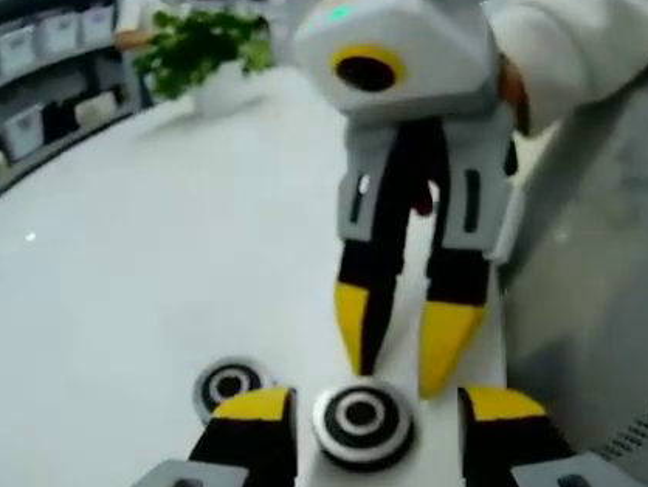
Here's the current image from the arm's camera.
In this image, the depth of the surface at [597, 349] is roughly 5.0 in.
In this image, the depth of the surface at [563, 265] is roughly 6.9 in.
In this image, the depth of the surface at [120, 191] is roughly 16.7 in.
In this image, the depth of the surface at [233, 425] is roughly 3.2 in.
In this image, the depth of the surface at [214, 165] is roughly 17.7 in.
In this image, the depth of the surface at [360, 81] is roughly 4.5 in.
